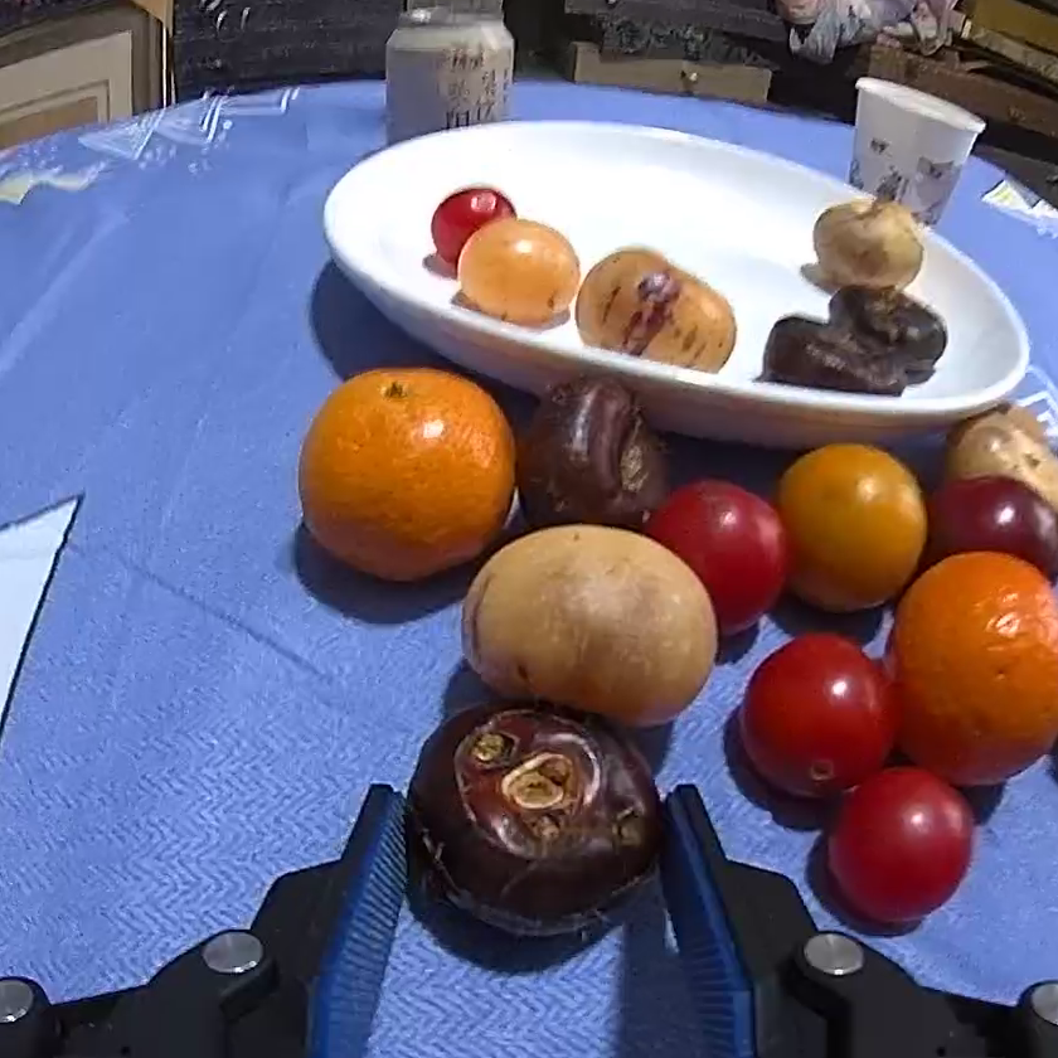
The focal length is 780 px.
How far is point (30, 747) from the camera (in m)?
0.14
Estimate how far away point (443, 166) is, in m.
0.29
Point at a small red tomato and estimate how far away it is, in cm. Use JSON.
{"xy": [719, 529], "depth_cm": 14.9}
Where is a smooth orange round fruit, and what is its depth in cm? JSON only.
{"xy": [404, 471], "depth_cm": 14.6}
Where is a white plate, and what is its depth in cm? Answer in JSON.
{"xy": [727, 210], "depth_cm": 32.0}
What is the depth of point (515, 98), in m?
0.45
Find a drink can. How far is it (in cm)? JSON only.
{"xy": [447, 62], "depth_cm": 30.0}
